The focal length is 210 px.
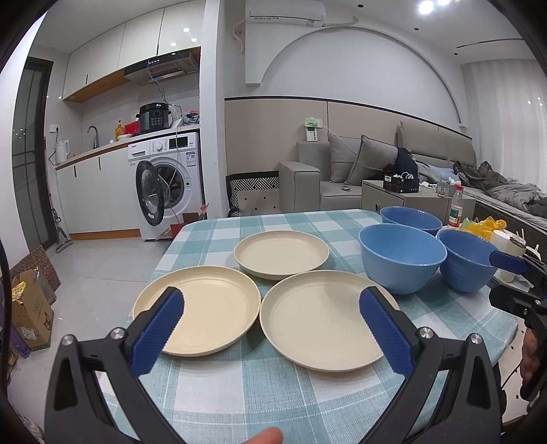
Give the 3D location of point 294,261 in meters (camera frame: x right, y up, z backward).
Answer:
(0.048, -0.073, -0.438)

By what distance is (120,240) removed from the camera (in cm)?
163.2

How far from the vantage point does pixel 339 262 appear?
426 mm

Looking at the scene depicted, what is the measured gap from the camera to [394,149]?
1571 mm

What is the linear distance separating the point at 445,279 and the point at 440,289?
2.2cm

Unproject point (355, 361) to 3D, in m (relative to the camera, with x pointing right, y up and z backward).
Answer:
(0.098, -0.157, -0.195)

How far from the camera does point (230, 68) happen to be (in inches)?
65.51

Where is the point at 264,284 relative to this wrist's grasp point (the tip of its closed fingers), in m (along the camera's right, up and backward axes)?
(-0.014, -0.068, -0.235)

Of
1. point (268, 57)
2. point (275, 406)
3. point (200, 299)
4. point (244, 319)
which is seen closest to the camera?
point (275, 406)

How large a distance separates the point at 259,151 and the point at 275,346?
2.007m

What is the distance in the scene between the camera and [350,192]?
149.0 centimetres

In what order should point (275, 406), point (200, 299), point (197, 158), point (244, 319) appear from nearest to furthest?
1. point (275, 406)
2. point (244, 319)
3. point (200, 299)
4. point (197, 158)

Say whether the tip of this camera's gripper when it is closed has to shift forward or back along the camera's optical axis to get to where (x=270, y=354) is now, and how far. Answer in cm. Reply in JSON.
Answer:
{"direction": "forward", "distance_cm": 9.5}

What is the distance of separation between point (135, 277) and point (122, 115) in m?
1.859

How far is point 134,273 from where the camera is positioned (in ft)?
3.779

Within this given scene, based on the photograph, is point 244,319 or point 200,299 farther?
point 200,299

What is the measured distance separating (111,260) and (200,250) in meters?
1.365

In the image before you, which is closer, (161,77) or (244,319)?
(244,319)

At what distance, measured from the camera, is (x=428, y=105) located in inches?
74.15

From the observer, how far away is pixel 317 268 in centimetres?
36.8

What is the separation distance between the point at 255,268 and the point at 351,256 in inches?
8.44

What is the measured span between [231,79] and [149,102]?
0.921 m

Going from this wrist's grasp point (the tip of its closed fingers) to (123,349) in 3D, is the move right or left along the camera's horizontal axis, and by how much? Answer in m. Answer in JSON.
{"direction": "left", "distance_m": 0.055}

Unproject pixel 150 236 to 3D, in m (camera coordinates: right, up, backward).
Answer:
(-1.040, -0.084, -1.586)

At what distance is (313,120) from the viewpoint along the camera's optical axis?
1865 mm

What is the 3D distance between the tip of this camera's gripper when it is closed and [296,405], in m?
0.152
